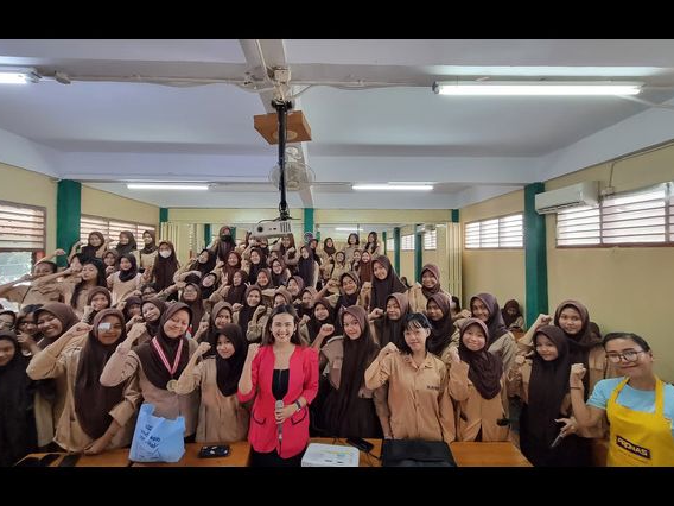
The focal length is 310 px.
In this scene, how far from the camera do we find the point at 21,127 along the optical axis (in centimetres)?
383

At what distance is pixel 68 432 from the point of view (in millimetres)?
1895

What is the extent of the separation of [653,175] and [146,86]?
5187mm

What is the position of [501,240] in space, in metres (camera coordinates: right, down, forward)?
(3.32, -0.25, 6.36)

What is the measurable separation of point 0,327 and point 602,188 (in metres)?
6.40

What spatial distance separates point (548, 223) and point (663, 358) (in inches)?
93.5

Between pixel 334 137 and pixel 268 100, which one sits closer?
pixel 268 100

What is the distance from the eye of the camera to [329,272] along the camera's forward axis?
594cm

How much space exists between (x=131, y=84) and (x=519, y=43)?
314 cm

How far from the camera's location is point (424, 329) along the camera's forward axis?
6.87 ft

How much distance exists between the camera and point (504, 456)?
1847 millimetres

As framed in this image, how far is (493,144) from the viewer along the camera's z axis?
14.7 feet

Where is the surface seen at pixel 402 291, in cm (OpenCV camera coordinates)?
(78, 46, 369)

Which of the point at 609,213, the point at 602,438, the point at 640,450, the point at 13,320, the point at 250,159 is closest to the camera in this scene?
the point at 640,450

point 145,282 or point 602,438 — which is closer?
point 602,438

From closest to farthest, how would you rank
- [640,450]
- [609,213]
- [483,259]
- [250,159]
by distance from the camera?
[640,450] → [609,213] → [250,159] → [483,259]

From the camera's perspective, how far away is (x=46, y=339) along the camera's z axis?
2342 mm

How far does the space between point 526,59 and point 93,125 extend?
4.58 meters

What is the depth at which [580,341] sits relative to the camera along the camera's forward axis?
2.34 meters

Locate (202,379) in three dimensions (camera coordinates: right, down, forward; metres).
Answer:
(-0.93, 0.87, 2.12)

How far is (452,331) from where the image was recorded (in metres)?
2.64

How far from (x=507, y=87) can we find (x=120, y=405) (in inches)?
134

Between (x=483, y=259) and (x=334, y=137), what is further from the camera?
(x=483, y=259)
